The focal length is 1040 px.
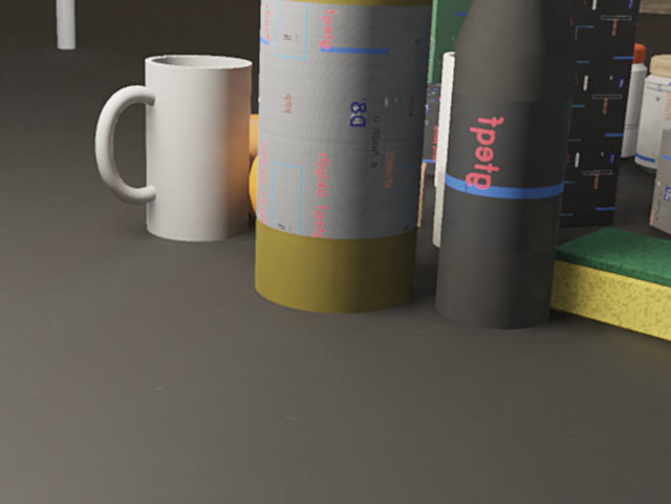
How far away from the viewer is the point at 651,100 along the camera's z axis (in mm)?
905

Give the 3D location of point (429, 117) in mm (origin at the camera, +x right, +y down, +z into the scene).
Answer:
(77, -111, 856)

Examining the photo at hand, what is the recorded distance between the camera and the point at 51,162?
2.810ft

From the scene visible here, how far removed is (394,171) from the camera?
52.6 centimetres

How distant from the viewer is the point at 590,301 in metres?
0.541

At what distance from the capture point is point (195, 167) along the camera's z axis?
640 mm

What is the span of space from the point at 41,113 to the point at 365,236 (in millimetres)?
651

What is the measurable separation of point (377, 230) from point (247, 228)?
176 millimetres

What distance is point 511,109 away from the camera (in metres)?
0.494

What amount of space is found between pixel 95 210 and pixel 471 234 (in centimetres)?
30.5

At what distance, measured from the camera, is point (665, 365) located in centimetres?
48.9

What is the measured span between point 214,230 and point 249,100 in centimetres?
8.5

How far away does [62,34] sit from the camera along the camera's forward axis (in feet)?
5.488

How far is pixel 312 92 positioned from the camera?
1.666ft

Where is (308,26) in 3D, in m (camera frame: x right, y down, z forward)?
(-0.013, -0.108, 0.500)

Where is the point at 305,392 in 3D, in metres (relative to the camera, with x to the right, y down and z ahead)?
(-0.013, 0.059, 0.442)
